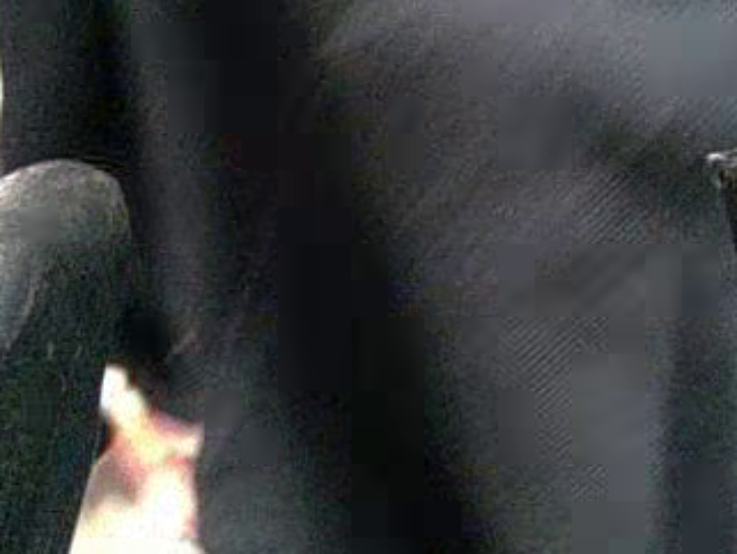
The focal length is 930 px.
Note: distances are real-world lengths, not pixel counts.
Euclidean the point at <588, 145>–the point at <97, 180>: 0.054 m
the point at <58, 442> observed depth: 0.073 m
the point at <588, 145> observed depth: 0.106 m
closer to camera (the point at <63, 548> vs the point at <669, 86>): The point at <63, 548>
